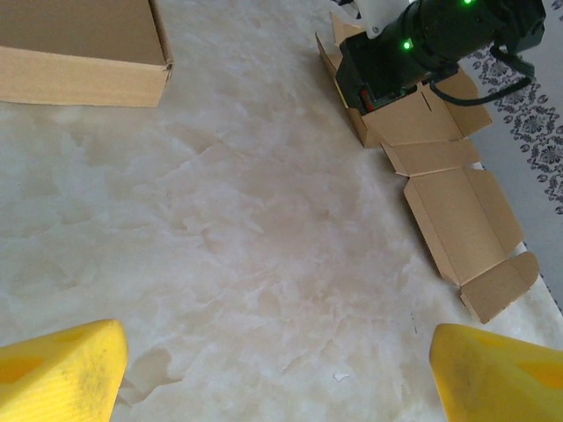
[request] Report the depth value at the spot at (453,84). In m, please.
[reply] ~0.570 meters
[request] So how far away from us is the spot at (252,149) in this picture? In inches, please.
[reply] ~13.6 inches
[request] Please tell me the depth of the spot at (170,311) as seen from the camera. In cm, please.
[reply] ~24.8 centimeters
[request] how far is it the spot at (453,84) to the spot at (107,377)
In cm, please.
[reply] ~64.4 centimeters
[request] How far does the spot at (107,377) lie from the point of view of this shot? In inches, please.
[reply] ~3.4 inches
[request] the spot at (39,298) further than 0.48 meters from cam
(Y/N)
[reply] N
